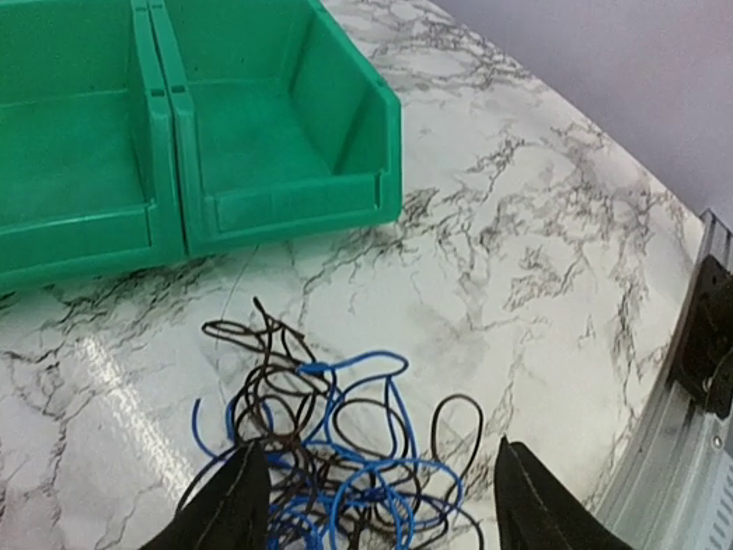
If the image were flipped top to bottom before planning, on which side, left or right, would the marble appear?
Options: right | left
right
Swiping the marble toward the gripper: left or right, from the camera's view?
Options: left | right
left
